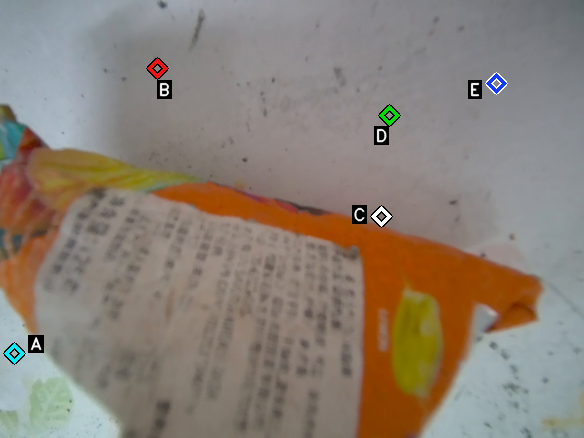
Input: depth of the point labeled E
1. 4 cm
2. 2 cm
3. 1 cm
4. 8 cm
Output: 4.
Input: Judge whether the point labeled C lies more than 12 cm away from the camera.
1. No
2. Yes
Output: 1.
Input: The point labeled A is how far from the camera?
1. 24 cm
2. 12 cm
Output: 2.
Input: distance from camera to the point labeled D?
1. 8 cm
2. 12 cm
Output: 1.
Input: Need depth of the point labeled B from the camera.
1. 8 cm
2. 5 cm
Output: 1.
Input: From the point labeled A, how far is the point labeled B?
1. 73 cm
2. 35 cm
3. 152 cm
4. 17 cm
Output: 4.
